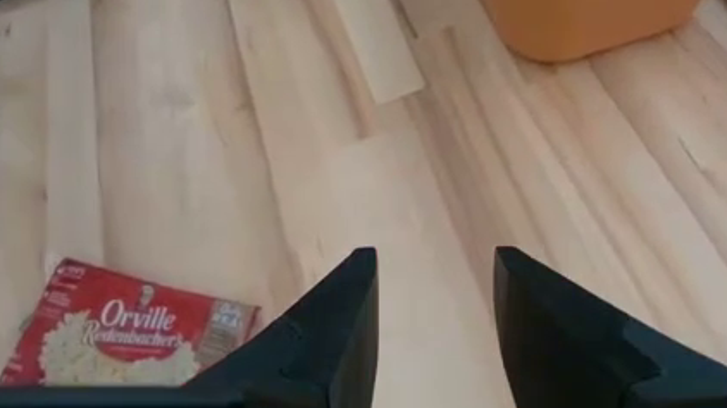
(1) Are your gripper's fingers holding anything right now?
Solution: No, there is nothing between my gripper's fingers.
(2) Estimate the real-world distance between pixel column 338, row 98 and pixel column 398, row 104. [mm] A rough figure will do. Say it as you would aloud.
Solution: fifty millimetres
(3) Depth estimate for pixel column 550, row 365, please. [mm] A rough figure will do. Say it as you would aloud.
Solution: seventy-seven millimetres
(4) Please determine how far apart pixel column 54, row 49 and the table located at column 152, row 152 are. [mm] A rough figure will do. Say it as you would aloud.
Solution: one hundred eighty-five millimetres
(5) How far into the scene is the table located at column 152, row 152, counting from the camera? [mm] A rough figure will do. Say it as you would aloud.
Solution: four hundred sixty millimetres
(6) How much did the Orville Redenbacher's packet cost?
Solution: I can't tell what it cost from this photo.
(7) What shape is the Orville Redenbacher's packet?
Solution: It is a flat rectangle.
